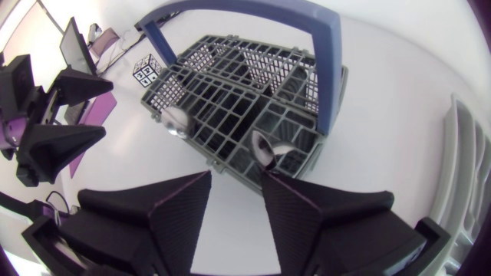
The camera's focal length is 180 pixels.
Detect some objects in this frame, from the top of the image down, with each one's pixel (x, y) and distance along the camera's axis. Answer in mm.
white marker cube: [147, 70]; 406 mm
gray dishwasher cutlery basket: [231, 87]; 173 mm
metal spoon: [176, 121]; 147 mm

